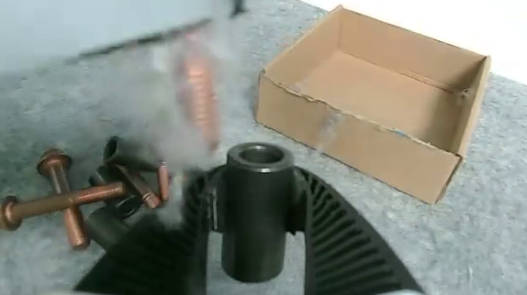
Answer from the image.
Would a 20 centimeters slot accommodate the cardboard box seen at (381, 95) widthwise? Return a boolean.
true
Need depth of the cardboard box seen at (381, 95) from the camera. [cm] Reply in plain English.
The cardboard box seen at (381, 95) sits 38.0 centimeters from the camera.
